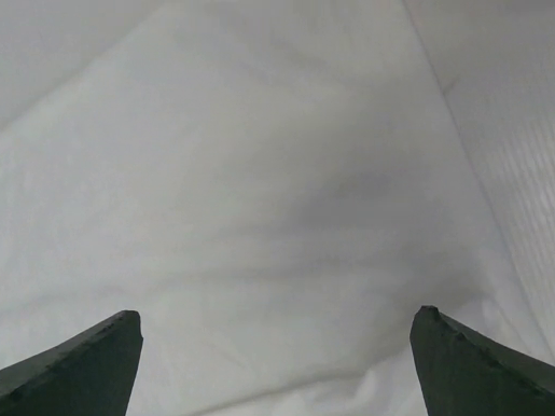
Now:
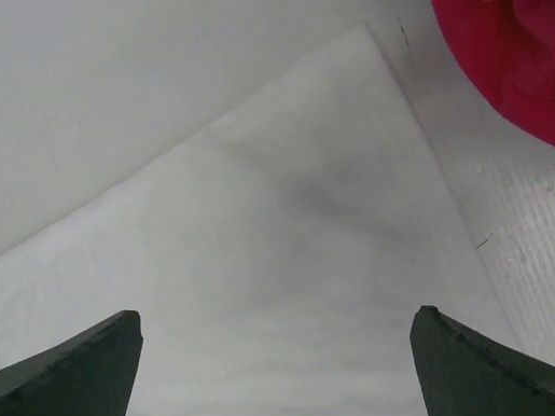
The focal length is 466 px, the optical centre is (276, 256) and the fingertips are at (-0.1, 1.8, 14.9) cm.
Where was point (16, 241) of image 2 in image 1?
[5, 122]
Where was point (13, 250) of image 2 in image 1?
[2, 131]
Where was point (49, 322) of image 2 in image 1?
[36, 204]
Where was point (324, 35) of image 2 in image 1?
out of view
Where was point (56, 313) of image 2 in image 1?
[43, 193]
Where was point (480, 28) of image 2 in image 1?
out of view
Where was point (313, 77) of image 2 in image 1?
out of view
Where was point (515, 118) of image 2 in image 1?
out of view
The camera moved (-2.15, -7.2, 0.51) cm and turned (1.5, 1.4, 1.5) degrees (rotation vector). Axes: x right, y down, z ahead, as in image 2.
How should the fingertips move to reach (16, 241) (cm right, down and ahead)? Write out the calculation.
In image 1: (5, 122)
Lens distortion: small
Without the rotation = (5, 122) rotated by (-1.5, -1.4, -1.5) degrees = (-12, 141)
Disparity in y = 141 - 241 = -100 px
Pixels from centre = 141 - 256 = -115 px
Depth = (focal length · move down - pixels from centre · move ahead) / disparity = (466 · (-7.2) - (-115) · 0.51) / (-100) = (-3355.2 - (-58.65)) / (-100) = -3296.55 / (-100) = 33.0 cm
Right of the camera = (x - centre x) · depth / focal length = (16 - 276) · 33.0 / 466 = -18.4 cm
Down from the camera = (y - centre y) · depth / focal length = (241 - 256) · 33.0 / 466 = -1.1 cm
From the fingertips = (right, down, depth) - fingertips = (-18.4, -1.1, 33.0) - (-0.1, 1.8, 14.9) = (-18.3, -2.9, 18.1) cm
Would closing now pinch that exact spot? no
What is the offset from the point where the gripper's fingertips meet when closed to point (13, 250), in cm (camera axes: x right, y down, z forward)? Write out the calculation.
In image 1: (2, 131)
Lens distortion: small
Without the rotation = (2, 131) rotated by (-1.5, -1.4, -1.5) degrees = (-15, 150)
Disparity in y = 150 - 250 = -100 px
Pixels from centre = 150 - 256 = -106 px
Depth = (focal length · move down - pixels from centre · move ahead) / disparity = (466 · (-7.2) - (-106) · 0.51) / (-100) = (-3355.2 - (-54.06)) / (-100) = -3301.14 / (-100) = 33.0 cm
Right of the camera = (x - centre x) · depth / focal length = (13 - 276) · 33.0 / 466 = -18.6 cm
Down from the camera = (y - centre y) · depth / focal length = (250 - 256) · 33.0 / 466 = -0.4 cm
From the fingertips = (right, down, depth) - fingertips = (-18.6, -0.4, 33.0) - (-0.1, 1.8, 14.9) = (-18.5, -2.2, 18.1) cm
Would closing now pinch that exact spot? no
